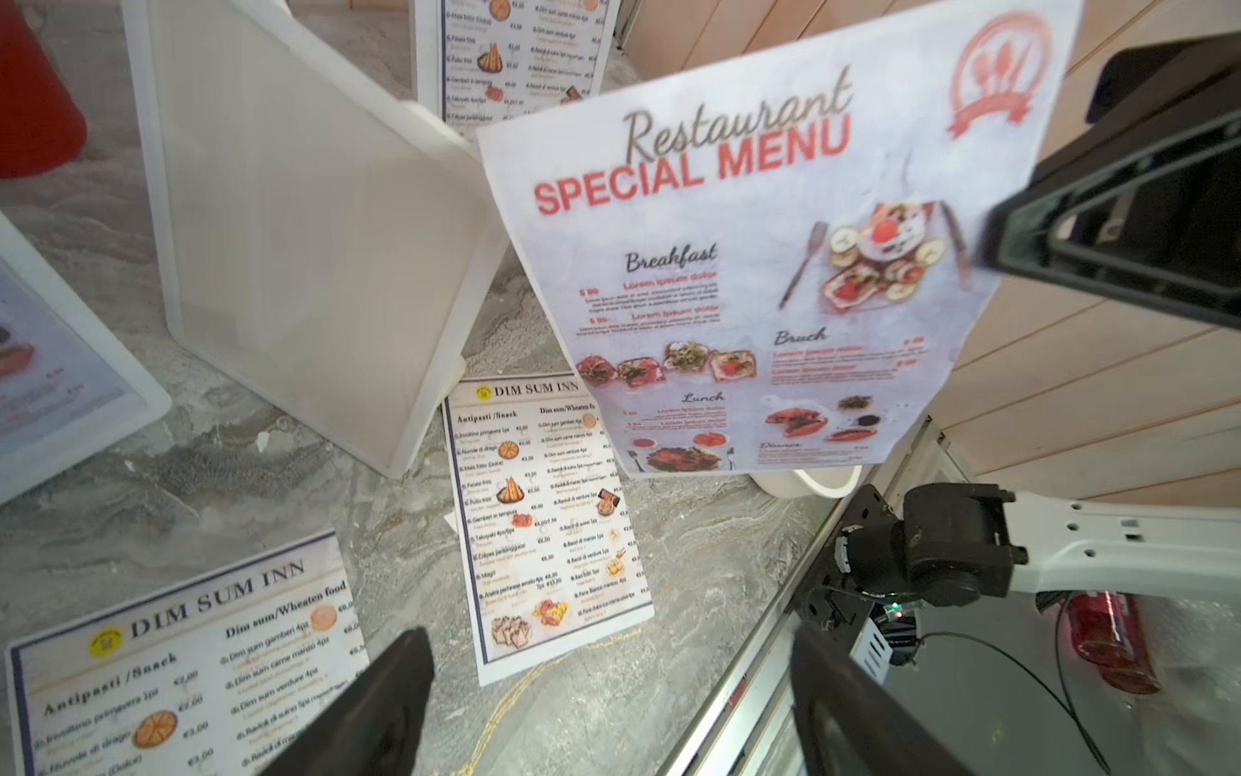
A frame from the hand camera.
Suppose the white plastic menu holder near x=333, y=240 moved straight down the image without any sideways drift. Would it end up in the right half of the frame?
no

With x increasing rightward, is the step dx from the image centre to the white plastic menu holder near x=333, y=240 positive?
no

